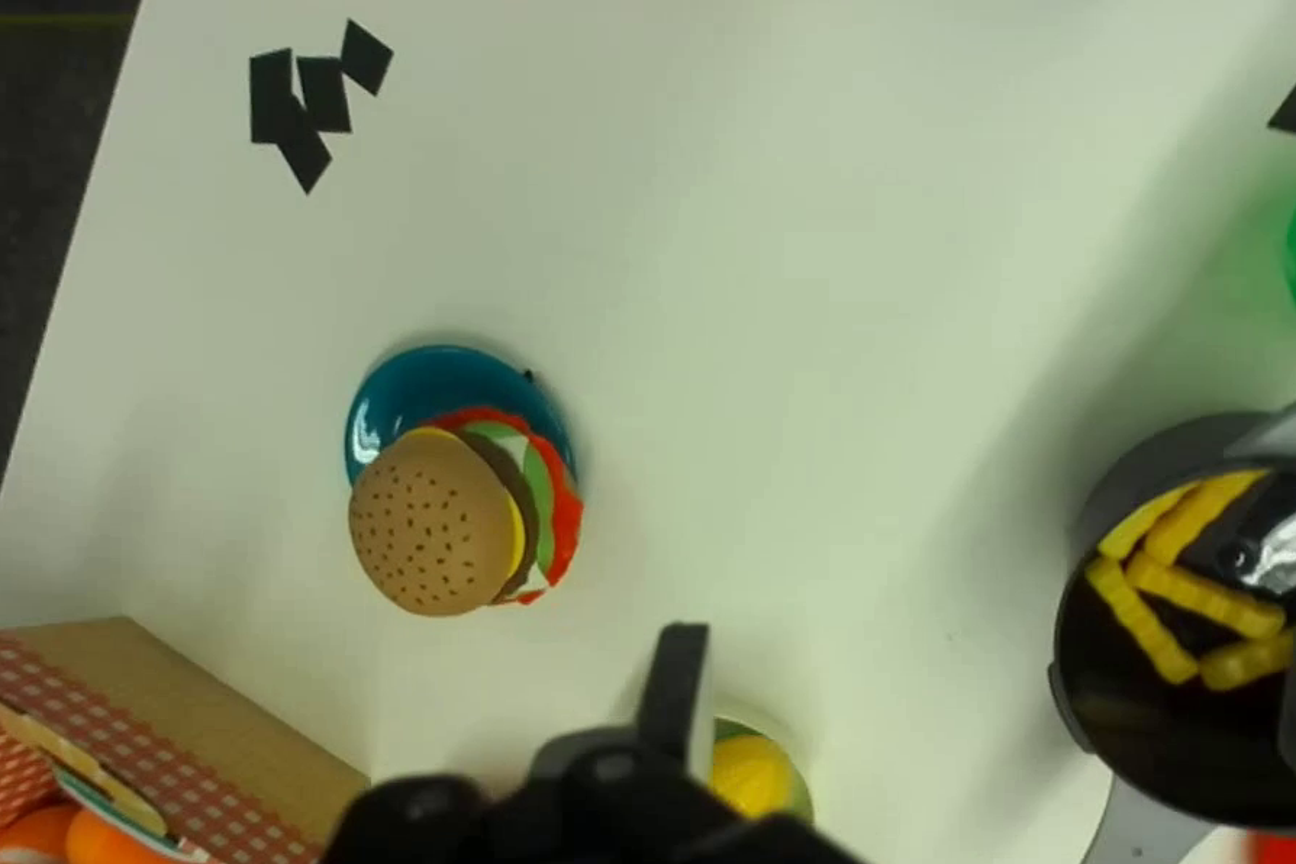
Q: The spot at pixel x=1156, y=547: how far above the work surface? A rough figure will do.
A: 0.02 metres
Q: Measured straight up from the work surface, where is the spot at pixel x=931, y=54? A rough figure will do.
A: 0.00 metres
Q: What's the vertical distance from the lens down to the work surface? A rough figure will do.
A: 0.38 metres
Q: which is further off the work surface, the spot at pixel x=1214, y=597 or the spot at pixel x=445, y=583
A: the spot at pixel x=445, y=583
